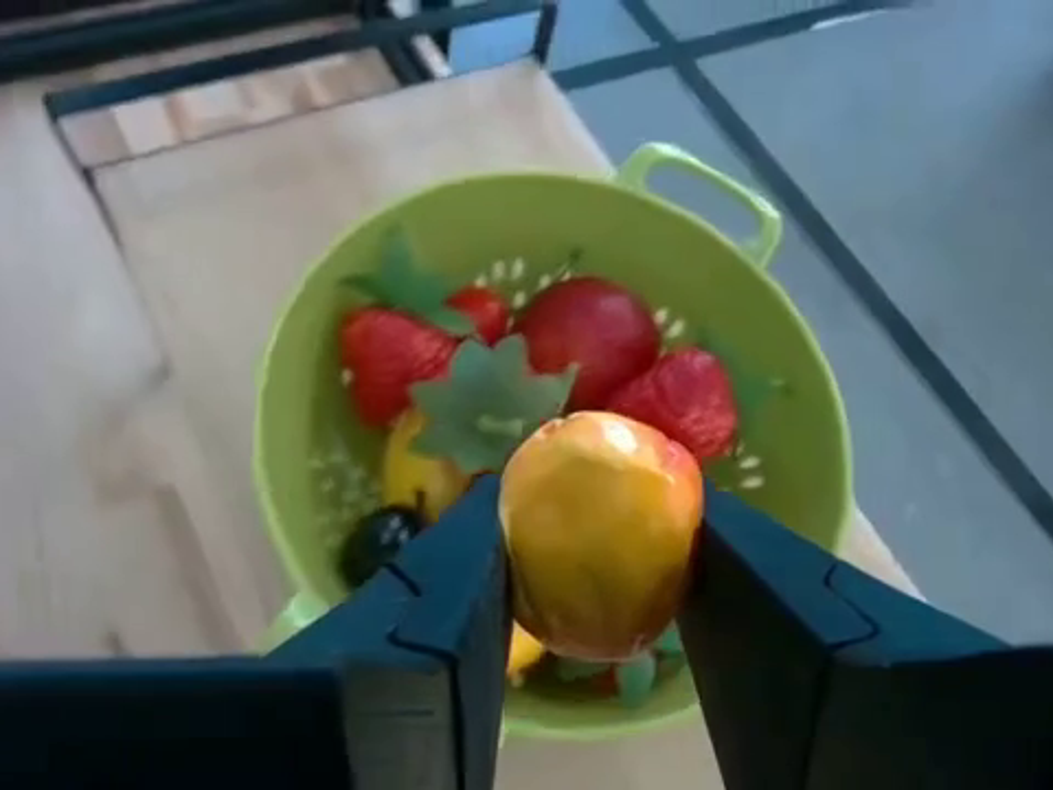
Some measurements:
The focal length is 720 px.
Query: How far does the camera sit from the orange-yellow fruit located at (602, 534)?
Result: Approx. 8.7cm
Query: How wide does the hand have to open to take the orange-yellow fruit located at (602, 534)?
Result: Approx. 2.4cm
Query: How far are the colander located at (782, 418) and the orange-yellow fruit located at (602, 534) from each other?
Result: Approx. 13.0cm
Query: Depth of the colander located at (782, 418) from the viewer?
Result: Approx. 20.2cm
